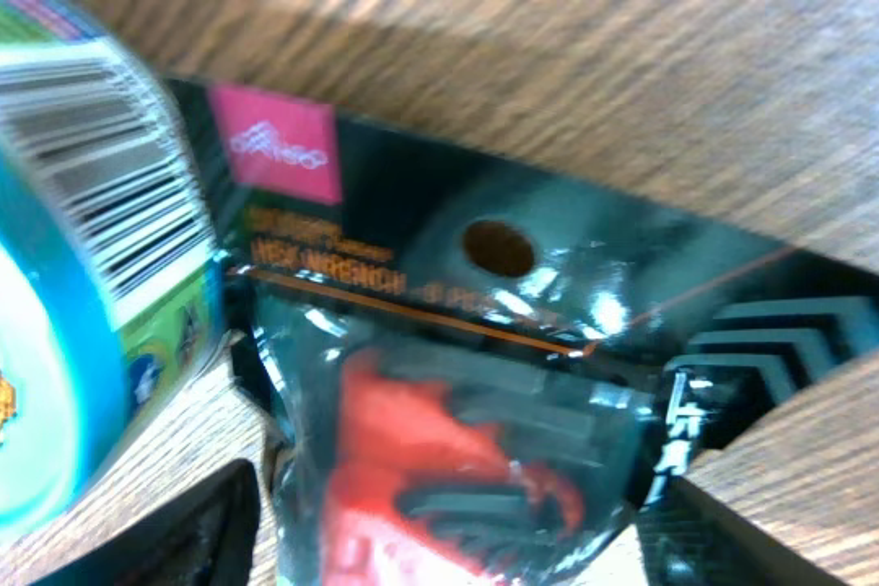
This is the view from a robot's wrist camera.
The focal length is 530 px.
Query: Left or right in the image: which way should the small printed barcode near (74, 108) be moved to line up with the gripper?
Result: Right.
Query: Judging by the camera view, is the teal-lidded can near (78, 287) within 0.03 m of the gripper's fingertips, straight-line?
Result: Nope.
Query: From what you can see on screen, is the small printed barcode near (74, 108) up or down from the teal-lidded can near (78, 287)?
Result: Up.
